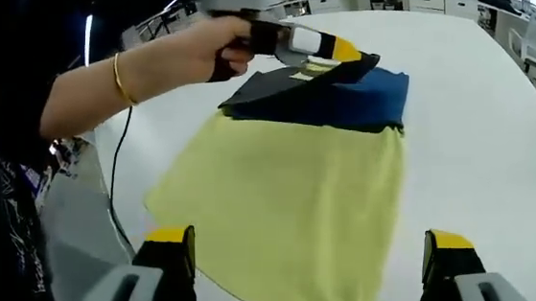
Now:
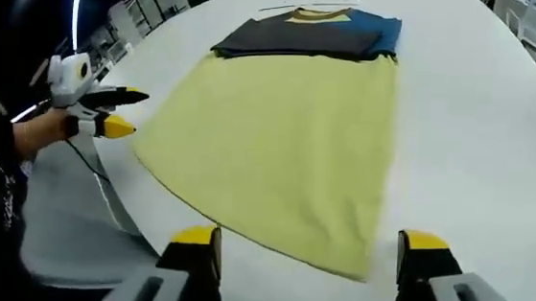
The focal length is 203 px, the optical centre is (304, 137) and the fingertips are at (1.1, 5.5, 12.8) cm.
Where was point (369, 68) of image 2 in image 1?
[375, 141]
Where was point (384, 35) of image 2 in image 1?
[392, 100]
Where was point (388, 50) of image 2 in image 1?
[396, 121]
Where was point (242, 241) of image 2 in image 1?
out of view
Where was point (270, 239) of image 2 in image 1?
out of view
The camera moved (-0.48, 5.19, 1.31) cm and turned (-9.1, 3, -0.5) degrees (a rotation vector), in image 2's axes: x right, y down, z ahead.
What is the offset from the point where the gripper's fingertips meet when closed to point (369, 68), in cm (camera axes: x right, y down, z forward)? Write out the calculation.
In image 1: (375, 141)
Lens distortion: too large to triangulate
Estimated depth ≈ 22.6 cm
Right of the camera ≈ 7.8 cm
Down from the camera ≈ -8.4 cm
Offset = (right, down, depth) − fingertips = (7.8, -8.4, 22.6) − (1.1, 5.5, 12.8) = (6.7, -13.9, 9.8) cm
Is that point where the fingertips would close? no
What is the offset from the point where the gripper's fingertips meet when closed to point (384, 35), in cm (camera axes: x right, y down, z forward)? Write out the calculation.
In image 1: (392, 100)
Lens distortion: too large to triangulate
Estimated depth ≈ 25.9 cm
Right of the camera ≈ 12.0 cm
Down from the camera ≈ -15.3 cm
Offset = (right, down, depth) − fingertips = (12.0, -15.3, 25.9) − (1.1, 5.5, 12.8) = (10.9, -20.8, 13.1) cm
Is that point where the fingertips would close? no
